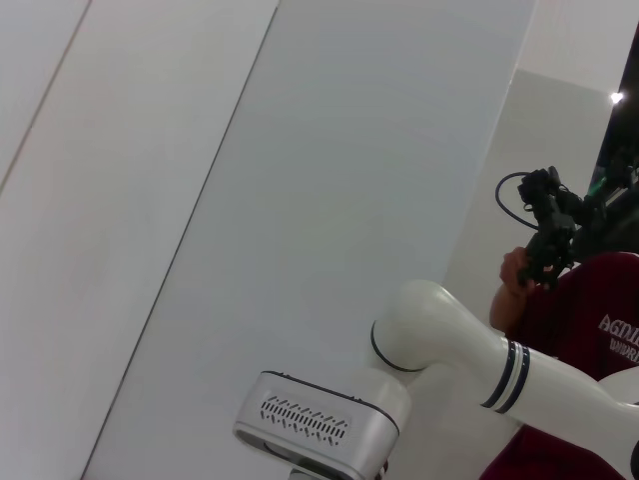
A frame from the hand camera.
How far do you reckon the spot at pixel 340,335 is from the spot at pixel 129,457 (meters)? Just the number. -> 0.347
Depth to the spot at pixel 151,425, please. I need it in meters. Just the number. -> 0.880
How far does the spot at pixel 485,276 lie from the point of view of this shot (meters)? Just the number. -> 1.805
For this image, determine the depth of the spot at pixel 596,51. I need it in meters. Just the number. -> 1.905
